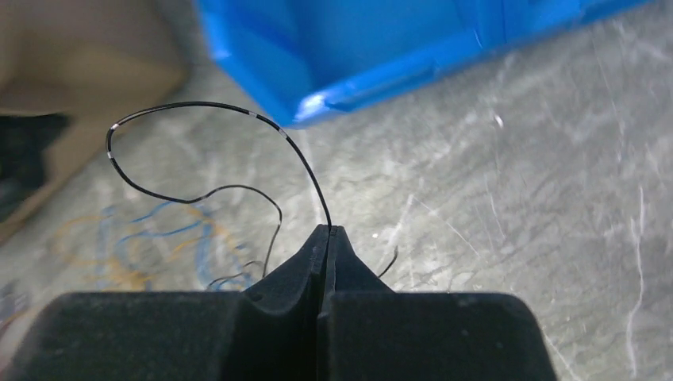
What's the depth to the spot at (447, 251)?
10.7 in.
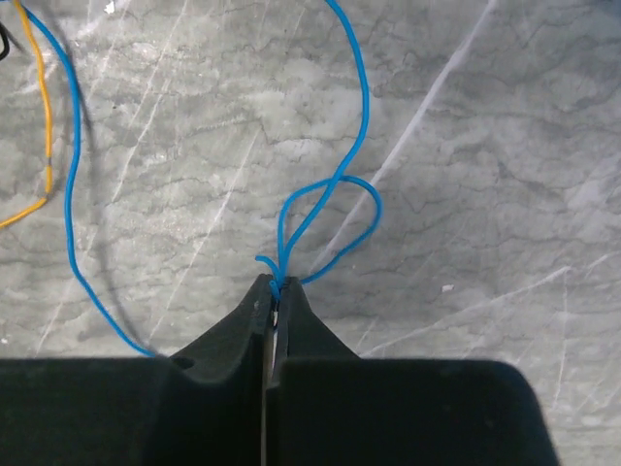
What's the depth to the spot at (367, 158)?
5.7 in.
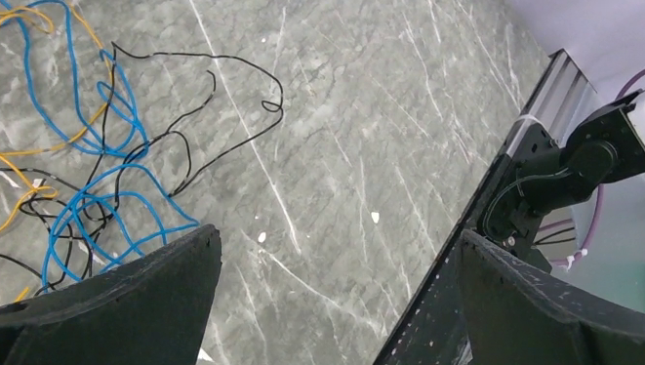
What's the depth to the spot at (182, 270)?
4.7 in.
